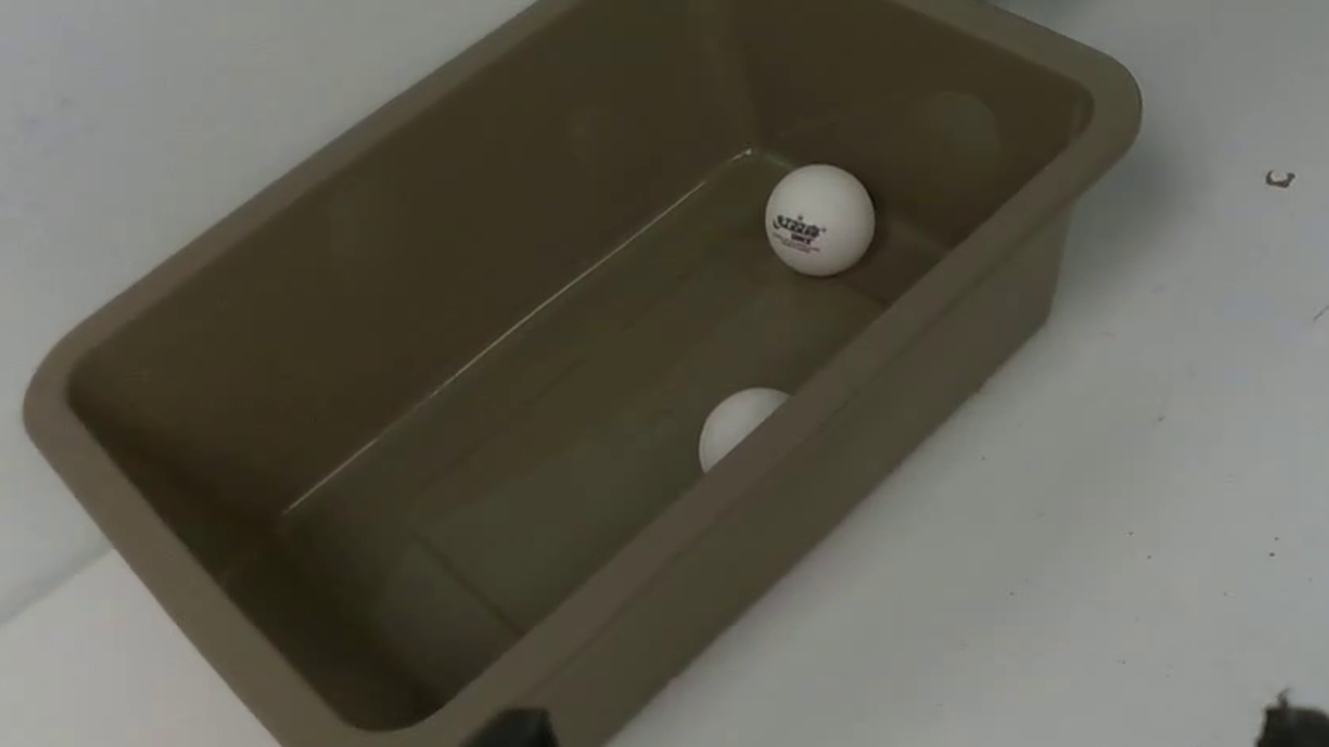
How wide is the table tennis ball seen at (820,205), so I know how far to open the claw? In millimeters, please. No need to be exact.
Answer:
About 39 mm.
